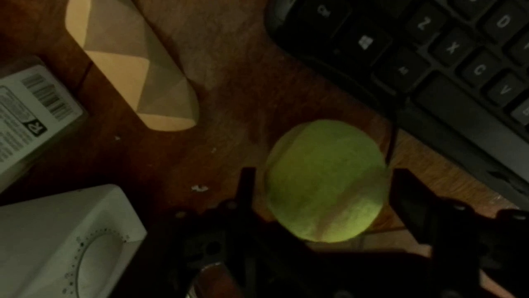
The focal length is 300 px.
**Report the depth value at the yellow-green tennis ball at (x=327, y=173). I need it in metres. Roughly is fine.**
The yellow-green tennis ball at (x=327, y=173) sits about 0.13 metres away.

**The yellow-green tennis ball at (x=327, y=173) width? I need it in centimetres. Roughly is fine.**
6 centimetres or so.

